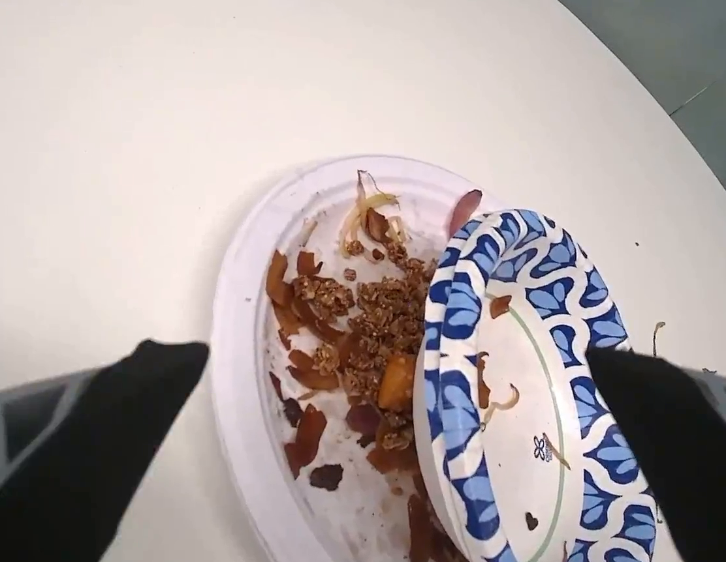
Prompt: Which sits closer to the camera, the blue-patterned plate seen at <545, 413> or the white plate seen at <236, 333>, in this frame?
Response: the white plate

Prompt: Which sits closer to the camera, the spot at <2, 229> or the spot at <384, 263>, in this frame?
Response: the spot at <2, 229>

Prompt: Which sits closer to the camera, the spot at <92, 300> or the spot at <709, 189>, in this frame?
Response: the spot at <92, 300>

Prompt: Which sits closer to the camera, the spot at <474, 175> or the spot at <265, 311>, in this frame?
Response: the spot at <265, 311>

